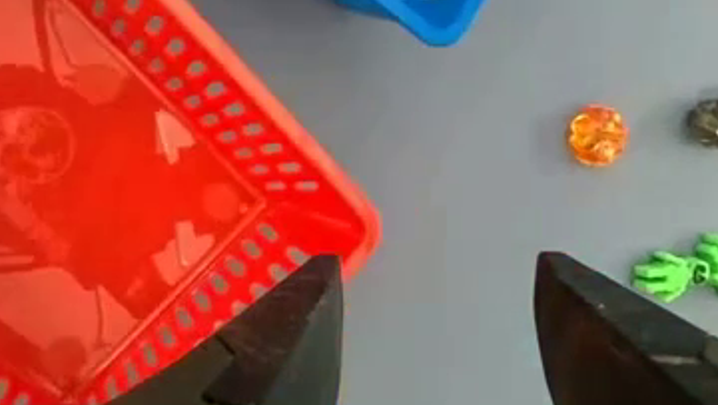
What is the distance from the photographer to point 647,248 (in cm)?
27.2

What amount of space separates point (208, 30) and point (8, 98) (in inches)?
2.94

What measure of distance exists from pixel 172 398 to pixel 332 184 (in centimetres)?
10.1

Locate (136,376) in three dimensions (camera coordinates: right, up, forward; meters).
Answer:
(-0.063, -0.050, 0.188)

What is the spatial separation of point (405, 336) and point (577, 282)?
0.150 meters

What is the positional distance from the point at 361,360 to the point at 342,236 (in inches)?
3.01

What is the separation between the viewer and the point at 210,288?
0.647 ft

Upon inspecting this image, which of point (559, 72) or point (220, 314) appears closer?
point (220, 314)

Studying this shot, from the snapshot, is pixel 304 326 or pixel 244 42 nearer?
pixel 304 326

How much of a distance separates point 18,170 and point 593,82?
206mm

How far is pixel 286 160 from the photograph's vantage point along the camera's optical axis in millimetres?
168

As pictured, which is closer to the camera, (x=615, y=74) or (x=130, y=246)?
(x=130, y=246)

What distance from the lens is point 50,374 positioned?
7.61 inches

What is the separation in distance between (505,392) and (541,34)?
139mm

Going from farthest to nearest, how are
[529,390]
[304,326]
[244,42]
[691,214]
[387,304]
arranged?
1. [691,214]
2. [529,390]
3. [387,304]
4. [244,42]
5. [304,326]

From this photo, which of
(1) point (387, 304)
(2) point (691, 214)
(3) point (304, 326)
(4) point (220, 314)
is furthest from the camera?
(2) point (691, 214)

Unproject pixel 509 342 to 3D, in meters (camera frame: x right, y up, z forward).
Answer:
(0.059, -0.054, 0.252)

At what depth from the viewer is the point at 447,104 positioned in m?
0.233

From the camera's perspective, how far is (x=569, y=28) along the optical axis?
248mm

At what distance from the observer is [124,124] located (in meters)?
0.193

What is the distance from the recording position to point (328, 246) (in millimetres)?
172

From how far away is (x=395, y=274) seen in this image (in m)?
0.232

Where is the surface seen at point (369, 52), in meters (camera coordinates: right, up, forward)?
(0.004, 0.051, 0.220)
